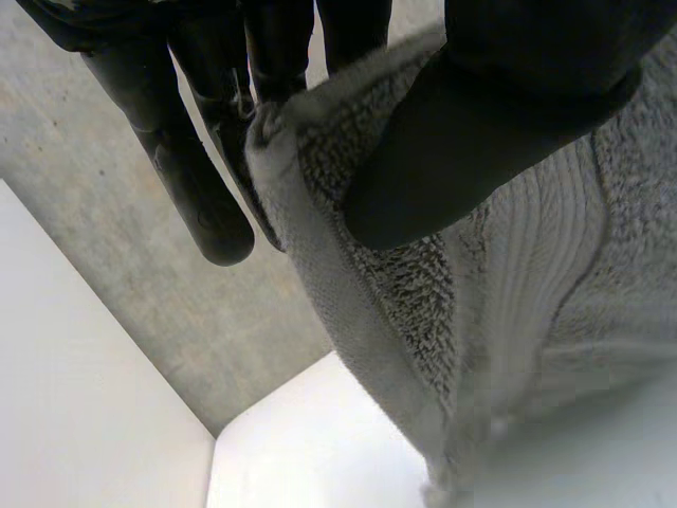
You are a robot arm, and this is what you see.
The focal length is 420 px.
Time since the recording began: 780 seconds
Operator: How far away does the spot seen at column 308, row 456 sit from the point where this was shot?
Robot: about 53.7 centimetres
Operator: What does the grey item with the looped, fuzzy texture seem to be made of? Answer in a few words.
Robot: Terry cloth fabric
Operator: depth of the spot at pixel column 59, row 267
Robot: about 61.9 centimetres
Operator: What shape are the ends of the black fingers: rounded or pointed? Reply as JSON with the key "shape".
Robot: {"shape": "rounded"}
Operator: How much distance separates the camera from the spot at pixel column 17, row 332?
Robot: about 46.6 centimetres
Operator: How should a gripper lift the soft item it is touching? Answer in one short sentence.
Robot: Pinch its hemmed edge firmly and lift slowly so the fabric doesn't slip.
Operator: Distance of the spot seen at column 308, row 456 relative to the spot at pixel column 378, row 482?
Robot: about 13.3 centimetres
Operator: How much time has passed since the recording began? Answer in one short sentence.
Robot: 780 seconds have passed since the recording began.
